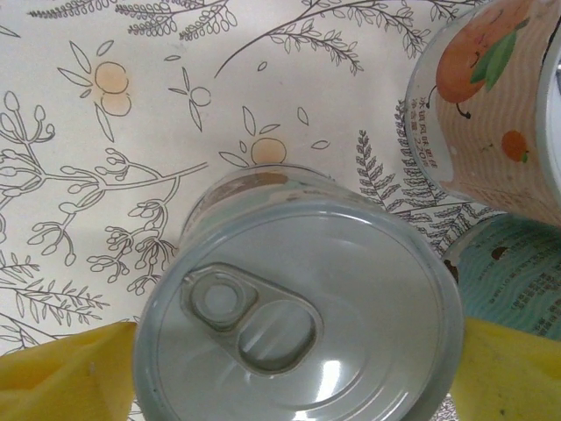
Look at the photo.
**Question:** Under 1 cm from my fingertips to the can at (302, 306)? Answer in JSON.
**Answer:** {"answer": false}

